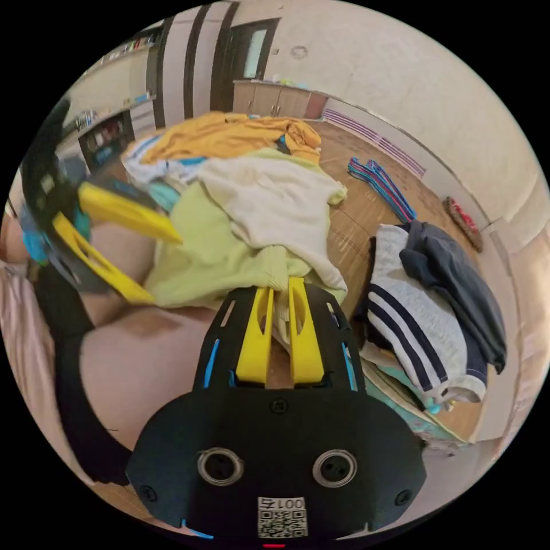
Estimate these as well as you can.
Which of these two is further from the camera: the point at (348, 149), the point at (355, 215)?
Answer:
The point at (348, 149)
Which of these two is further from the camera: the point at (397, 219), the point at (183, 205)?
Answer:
The point at (397, 219)
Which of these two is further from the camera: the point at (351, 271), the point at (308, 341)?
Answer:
The point at (351, 271)
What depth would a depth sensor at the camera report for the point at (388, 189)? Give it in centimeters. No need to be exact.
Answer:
52 cm
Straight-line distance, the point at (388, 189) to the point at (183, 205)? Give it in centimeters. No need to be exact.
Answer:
74 cm
